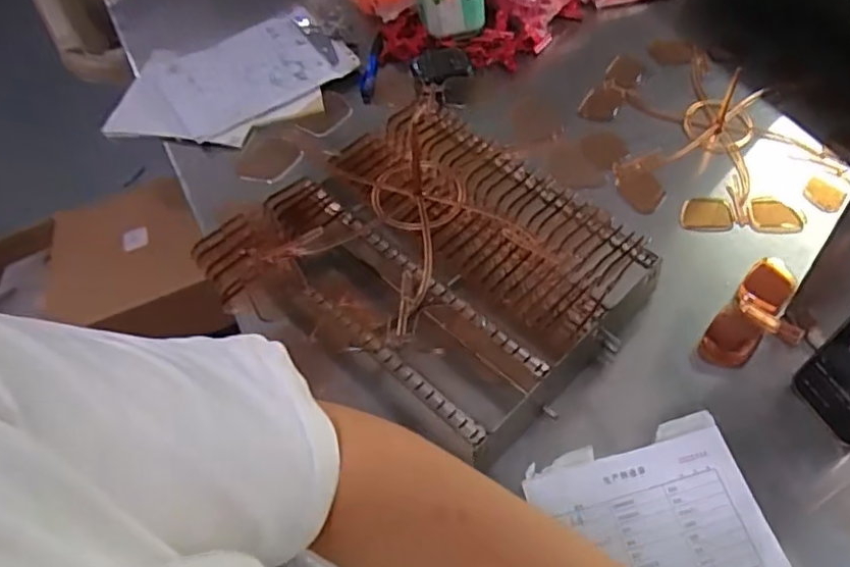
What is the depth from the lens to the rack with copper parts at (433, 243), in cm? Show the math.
Opposite edges: (233, 216), (533, 423)
Physical size across the line of sight ≈ 32.5 cm
Apparent size = √((533 − 233)² + (423 − 216)²) = 364 px
Focal length ≈ 660 px
Depth = focal length × physical size ÷ apparent size = 660 × 32.5 ÷ 364 = 58.9 cm
